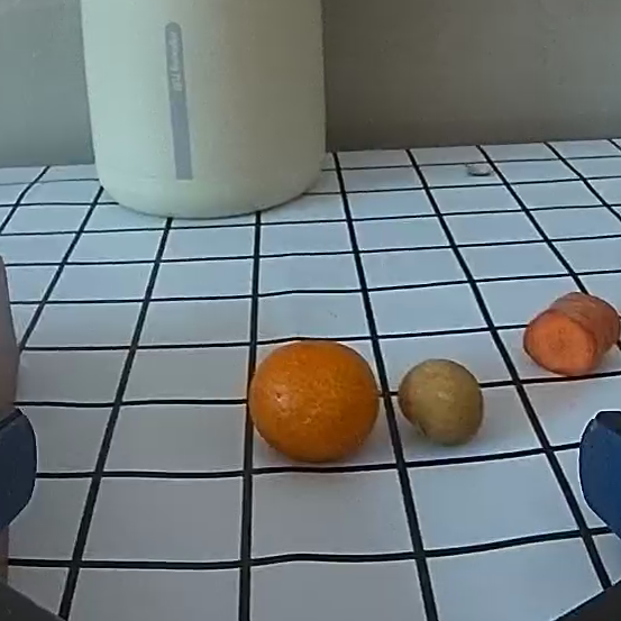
Q: If someone who confuses left with right were asked to point at the object on the left here, which would they point at, the small green-brown fruit at <440, 398> or the tangerine at <313, 401>?
A: the small green-brown fruit
Q: Suppose the right side of the image were blacked out. Would the small green-brown fruit at <440, 398> be hidden?
A: yes
